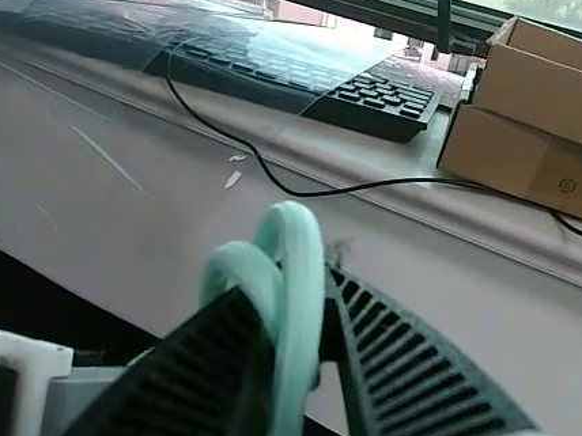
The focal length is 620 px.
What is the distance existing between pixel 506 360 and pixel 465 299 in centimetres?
5.7

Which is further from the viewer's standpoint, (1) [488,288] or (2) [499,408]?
(1) [488,288]

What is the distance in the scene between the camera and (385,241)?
46.3 cm

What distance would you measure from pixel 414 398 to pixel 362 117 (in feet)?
1.30

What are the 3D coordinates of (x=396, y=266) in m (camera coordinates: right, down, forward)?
(0.080, 0.037, 0.469)

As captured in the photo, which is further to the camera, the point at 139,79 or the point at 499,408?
the point at 139,79

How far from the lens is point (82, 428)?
8.9cm

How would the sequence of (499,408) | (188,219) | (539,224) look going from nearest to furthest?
(499,408) < (539,224) < (188,219)

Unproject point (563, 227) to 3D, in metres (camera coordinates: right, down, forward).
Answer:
(0.183, 0.007, 0.405)

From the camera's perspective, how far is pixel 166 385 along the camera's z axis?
0.10m

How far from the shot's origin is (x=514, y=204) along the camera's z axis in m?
0.42

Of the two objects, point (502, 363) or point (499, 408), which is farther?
point (502, 363)

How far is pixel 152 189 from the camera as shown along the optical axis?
1.845ft

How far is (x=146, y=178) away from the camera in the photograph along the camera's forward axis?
561 mm

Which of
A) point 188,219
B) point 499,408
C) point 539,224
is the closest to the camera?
point 499,408

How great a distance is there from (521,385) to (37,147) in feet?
1.56

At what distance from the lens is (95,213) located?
0.60m

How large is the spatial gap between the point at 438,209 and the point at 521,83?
10.1 cm

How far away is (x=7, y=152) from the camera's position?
24.49 inches

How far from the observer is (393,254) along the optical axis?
465 millimetres

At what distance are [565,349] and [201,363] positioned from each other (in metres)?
0.41

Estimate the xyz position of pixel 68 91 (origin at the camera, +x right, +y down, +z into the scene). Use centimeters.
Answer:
(-19.5, -11.2, 55.2)

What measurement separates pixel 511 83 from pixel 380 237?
0.15 m
